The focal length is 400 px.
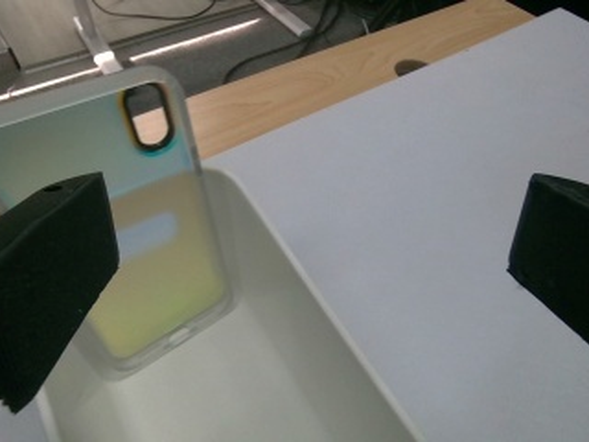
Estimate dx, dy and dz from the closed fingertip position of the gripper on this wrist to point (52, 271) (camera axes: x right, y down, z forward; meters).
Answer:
(-0.044, 0.013, -0.040)

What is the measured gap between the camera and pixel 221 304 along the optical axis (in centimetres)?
23.6

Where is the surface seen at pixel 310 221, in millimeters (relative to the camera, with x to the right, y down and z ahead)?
(11, 1, 287)

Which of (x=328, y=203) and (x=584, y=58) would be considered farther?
(x=584, y=58)

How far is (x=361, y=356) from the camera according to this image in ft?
0.446

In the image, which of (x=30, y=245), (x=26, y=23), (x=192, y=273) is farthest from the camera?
(x=26, y=23)

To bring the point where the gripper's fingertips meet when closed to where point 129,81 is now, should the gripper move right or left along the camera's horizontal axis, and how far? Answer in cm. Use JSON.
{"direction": "left", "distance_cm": 5.9}

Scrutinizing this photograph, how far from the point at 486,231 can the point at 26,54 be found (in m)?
1.701

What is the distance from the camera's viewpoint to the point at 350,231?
0.285 meters

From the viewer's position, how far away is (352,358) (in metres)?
0.140

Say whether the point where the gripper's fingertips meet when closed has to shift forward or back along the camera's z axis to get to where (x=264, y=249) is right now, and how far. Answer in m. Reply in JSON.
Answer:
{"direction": "forward", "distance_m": 0.068}

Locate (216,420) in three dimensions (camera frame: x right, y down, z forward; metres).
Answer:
(-0.040, 0.102, 0.203)

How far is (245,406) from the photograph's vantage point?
20.8 centimetres

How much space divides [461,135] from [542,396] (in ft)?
0.717

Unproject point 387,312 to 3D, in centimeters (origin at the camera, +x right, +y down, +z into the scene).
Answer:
(5.8, 5.7, 25.1)

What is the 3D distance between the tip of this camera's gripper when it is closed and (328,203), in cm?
19.2

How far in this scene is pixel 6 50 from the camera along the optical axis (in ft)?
4.330

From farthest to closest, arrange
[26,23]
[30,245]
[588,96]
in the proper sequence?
[26,23], [588,96], [30,245]

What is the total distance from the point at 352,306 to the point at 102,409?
0.492 feet

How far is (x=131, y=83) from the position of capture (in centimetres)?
13.6

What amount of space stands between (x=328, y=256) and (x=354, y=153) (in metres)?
0.104

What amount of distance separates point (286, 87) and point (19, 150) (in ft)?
1.034

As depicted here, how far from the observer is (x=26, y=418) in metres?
0.197

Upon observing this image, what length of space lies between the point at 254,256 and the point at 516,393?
0.170m

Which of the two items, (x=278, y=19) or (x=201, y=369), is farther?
(x=278, y=19)

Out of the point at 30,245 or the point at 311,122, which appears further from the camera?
the point at 311,122

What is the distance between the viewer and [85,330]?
0.615 ft
